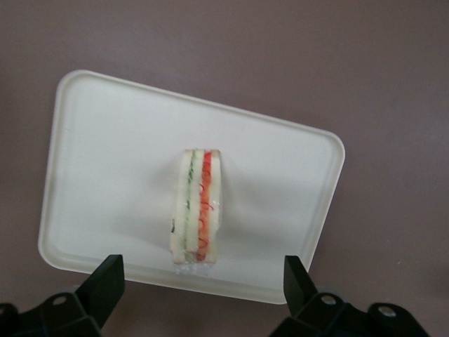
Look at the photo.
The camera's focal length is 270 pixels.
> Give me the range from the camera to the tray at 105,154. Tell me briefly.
That's 35.5 cm.
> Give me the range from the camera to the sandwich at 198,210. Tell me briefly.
That's 31.1 cm.
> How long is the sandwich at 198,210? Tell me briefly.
I'd guess 13.9 cm.
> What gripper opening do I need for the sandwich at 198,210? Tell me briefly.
roughly 5.3 cm
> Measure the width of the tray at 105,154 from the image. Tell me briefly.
My estimate is 27.1 cm.
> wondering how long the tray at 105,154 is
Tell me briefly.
Best guess, 38.9 cm.
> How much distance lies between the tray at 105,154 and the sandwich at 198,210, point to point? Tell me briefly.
Best guess: 15.0 cm.
